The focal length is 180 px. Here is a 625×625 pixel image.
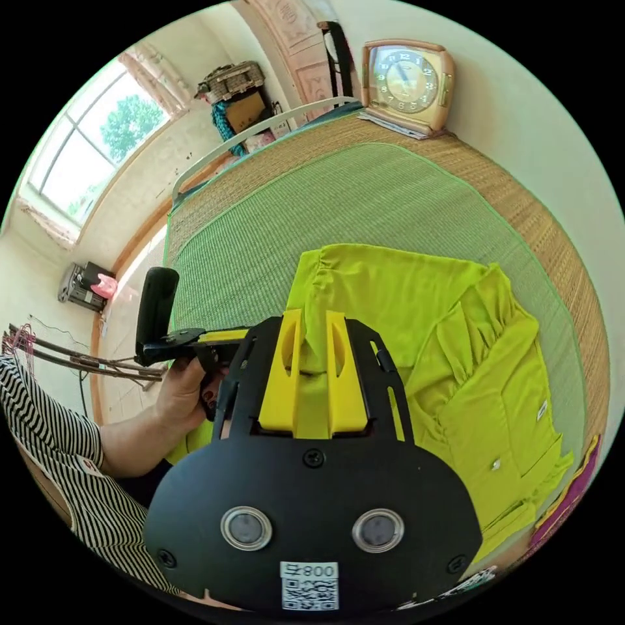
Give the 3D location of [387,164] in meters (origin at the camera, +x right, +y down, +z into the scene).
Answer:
(0.146, -0.309, 0.273)

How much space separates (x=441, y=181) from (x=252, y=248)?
36.9 cm

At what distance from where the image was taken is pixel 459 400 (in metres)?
0.149

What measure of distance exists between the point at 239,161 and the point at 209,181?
0.120 metres

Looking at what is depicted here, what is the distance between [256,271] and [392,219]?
0.223 meters

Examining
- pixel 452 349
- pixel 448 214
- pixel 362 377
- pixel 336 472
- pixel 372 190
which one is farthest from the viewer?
pixel 372 190

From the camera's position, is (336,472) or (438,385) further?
(438,385)

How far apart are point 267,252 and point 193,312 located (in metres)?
0.171

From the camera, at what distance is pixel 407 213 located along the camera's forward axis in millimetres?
230

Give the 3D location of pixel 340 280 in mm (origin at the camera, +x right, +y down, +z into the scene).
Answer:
(32, -47, 222)

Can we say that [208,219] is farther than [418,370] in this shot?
Yes

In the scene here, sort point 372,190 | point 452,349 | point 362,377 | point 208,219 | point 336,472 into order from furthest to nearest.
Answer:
point 208,219, point 372,190, point 452,349, point 362,377, point 336,472

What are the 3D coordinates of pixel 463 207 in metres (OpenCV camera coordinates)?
(0.245, -0.182, 0.207)

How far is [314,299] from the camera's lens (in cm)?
21.5

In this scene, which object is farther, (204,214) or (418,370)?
(204,214)

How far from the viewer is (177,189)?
16.56 inches

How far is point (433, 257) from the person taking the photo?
193mm

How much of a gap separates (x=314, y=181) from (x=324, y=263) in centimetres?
21.6

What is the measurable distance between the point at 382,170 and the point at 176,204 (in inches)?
25.80

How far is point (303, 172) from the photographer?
326mm

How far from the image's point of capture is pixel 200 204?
1.325 feet

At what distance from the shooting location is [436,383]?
0.162 metres

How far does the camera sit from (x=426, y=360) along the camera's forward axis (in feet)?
0.547
